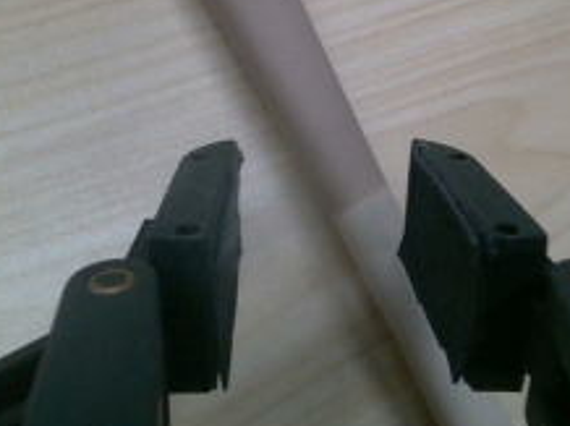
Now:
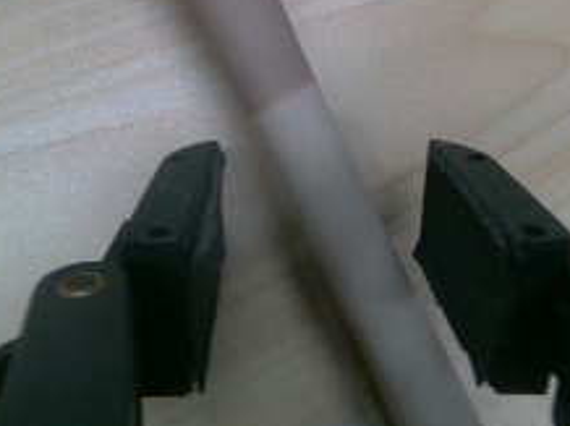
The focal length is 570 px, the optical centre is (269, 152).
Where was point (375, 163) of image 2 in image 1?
hidden
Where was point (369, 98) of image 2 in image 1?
hidden
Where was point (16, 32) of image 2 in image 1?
[138, 142]
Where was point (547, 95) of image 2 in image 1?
out of view
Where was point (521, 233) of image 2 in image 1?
on the gripper
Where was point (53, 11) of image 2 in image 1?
[167, 126]
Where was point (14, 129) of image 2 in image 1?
[134, 221]
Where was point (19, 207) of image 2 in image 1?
hidden
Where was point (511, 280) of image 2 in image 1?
on the gripper
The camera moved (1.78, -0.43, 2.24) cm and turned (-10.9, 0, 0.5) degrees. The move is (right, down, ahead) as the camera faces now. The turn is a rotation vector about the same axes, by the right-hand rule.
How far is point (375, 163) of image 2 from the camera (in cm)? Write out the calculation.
In image 1: hidden, so can't triangulate
Depth by eye ≈ 11.8 cm
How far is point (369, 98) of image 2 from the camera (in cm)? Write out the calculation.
In image 1: hidden, so can't triangulate
Depth by eye ≈ 11.9 cm
